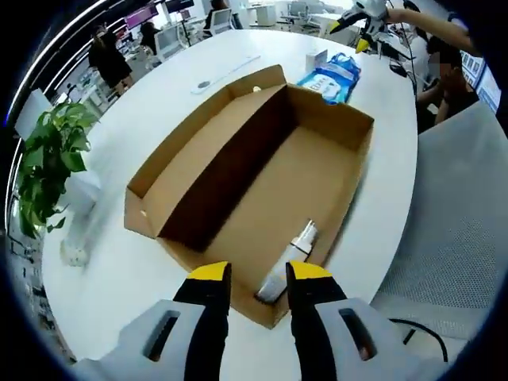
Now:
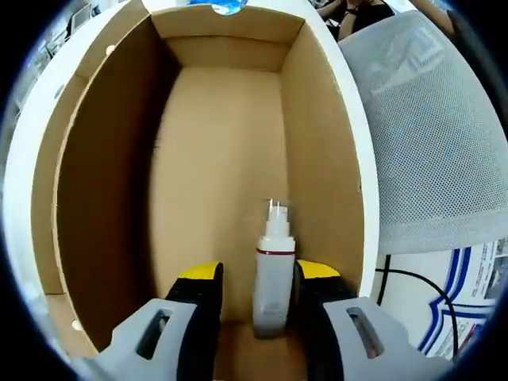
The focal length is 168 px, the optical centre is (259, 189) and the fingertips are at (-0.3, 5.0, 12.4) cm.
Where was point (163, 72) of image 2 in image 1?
[285, 123]
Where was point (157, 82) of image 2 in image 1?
[280, 128]
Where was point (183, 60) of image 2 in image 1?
[300, 121]
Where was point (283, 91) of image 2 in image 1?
[353, 165]
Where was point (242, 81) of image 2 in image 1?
[330, 150]
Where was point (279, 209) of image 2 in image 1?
[312, 227]
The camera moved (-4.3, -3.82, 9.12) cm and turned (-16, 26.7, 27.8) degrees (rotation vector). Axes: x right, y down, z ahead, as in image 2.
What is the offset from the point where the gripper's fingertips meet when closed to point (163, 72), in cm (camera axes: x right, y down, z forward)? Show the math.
Same point in image 1: (285, 123)
Lens distortion: too large to triangulate
Depth: about 13.5 cm
Right of the camera: about -11.2 cm
Down from the camera: about -13.6 cm
Offset = (right, down, depth) - fingertips = (-11.2, -13.6, 13.5) - (-0.3, 5.0, 12.4) = (-10.9, -18.6, 1.1) cm
If I closed now, would that point be between the fingertips? no
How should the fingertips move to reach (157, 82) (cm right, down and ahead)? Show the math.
Same point in image 1: (280, 128)
Lens distortion: too large to triangulate
Depth: about 13.2 cm
Right of the camera: about -11.3 cm
Down from the camera: about -11.9 cm
Offset = (right, down, depth) - fingertips = (-11.3, -11.9, 13.2) - (-0.3, 5.0, 12.4) = (-11.0, -16.9, 0.8) cm
If I closed now, would that point be between the fingertips? no
